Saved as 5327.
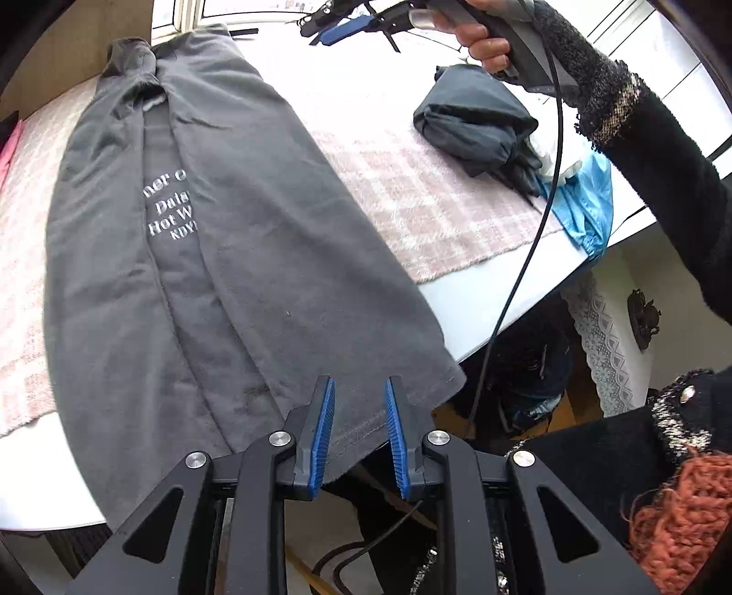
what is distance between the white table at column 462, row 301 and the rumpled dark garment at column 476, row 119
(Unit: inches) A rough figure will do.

10 inches

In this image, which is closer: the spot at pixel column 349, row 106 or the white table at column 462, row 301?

The white table at column 462, row 301

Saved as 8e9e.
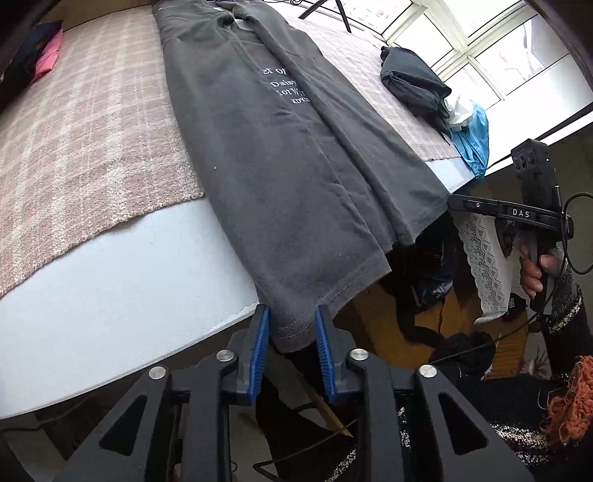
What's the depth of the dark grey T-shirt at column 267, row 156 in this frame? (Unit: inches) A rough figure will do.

6 inches

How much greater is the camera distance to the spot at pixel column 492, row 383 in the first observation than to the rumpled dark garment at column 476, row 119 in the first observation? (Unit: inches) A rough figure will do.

15 inches

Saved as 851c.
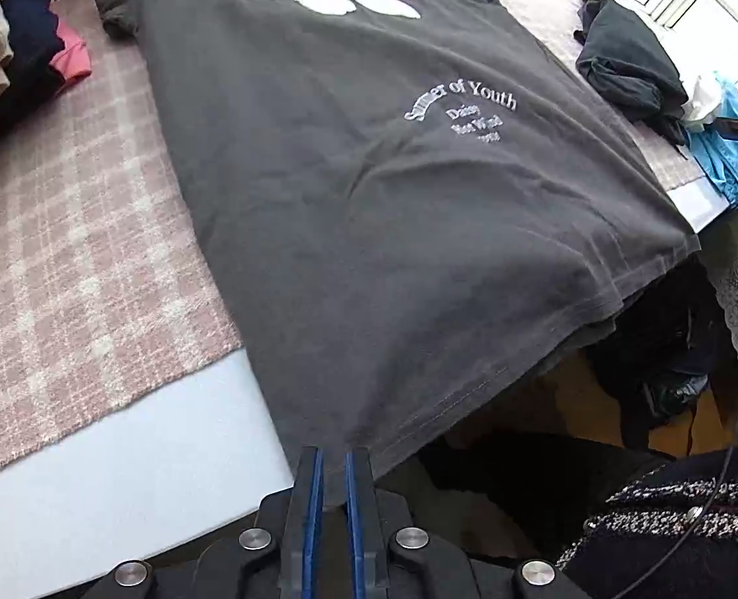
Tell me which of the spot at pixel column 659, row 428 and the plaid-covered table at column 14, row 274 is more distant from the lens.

The spot at pixel column 659, row 428

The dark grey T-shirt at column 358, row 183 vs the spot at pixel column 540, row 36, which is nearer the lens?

The dark grey T-shirt at column 358, row 183

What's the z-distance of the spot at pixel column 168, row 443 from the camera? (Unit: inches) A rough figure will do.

7 inches

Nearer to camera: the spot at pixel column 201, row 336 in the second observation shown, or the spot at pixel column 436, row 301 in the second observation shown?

The spot at pixel column 201, row 336 in the second observation shown

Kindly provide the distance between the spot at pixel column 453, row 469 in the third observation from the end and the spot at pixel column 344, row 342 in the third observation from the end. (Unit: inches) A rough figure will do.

5 inches

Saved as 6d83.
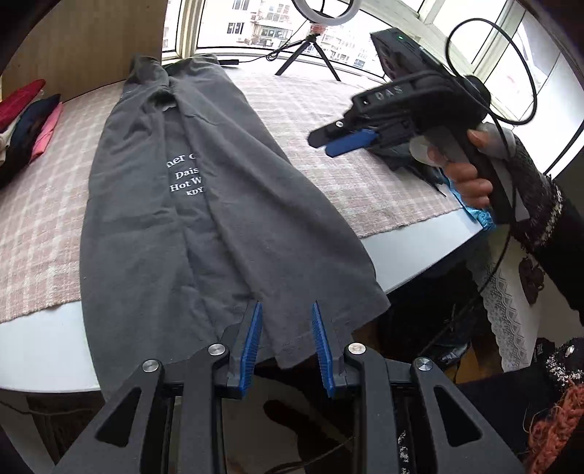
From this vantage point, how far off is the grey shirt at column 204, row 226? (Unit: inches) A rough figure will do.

8 inches

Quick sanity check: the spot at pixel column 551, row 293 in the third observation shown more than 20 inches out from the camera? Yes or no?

No

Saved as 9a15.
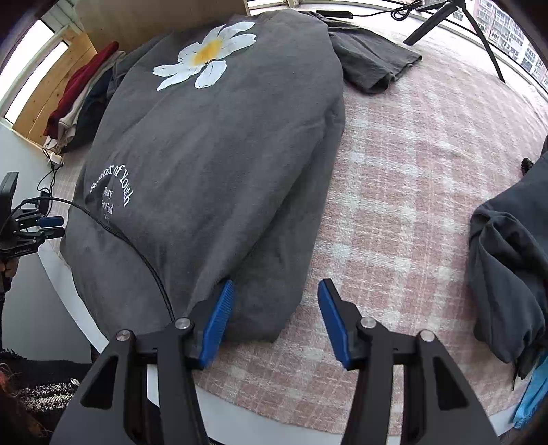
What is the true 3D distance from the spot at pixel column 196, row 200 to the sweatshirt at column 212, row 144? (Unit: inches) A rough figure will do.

2 inches

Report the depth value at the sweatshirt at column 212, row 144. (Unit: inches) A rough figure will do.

6 inches

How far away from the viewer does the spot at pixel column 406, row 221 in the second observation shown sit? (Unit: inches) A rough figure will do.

8 inches

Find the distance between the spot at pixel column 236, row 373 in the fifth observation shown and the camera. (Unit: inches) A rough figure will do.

6 inches

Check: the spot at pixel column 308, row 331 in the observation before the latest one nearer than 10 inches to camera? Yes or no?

Yes

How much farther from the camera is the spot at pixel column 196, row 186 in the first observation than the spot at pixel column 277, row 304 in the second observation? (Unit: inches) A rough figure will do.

3 inches

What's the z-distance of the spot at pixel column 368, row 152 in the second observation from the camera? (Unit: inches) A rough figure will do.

9 inches

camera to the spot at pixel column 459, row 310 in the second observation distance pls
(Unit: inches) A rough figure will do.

39 inches

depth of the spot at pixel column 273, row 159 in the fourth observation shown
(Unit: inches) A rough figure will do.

10 inches

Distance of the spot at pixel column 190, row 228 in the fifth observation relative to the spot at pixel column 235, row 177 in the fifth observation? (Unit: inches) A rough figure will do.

2 inches

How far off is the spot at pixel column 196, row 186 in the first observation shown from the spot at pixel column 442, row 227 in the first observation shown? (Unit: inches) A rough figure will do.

10 inches

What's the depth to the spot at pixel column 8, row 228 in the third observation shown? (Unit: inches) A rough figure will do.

7 inches

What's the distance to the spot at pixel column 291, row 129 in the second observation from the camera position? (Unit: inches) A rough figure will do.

7 inches

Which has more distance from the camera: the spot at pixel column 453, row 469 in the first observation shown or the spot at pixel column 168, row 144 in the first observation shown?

The spot at pixel column 168, row 144 in the first observation shown

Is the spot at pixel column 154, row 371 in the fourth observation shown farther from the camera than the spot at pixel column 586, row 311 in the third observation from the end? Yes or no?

No

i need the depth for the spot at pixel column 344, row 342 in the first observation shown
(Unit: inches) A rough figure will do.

8 inches

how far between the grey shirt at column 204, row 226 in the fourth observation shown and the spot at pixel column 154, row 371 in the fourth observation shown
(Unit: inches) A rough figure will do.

6 inches

